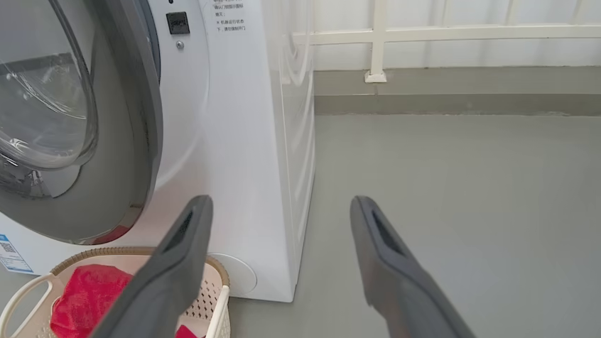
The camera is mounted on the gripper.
In camera coordinates, the big white washing machine located at [242, 108] has a depth of 0.392 m.
In camera coordinates, pixel [131, 266] has a depth of 0.535 m.
In camera coordinates, pixel [248, 30] has a depth of 0.345 m.
In camera coordinates, pixel [403, 165] has a depth of 0.967 m.
In camera coordinates, pixel [557, 158] has a depth of 0.957 m.
In camera coordinates, pixel [594, 233] has a depth of 0.731 m.
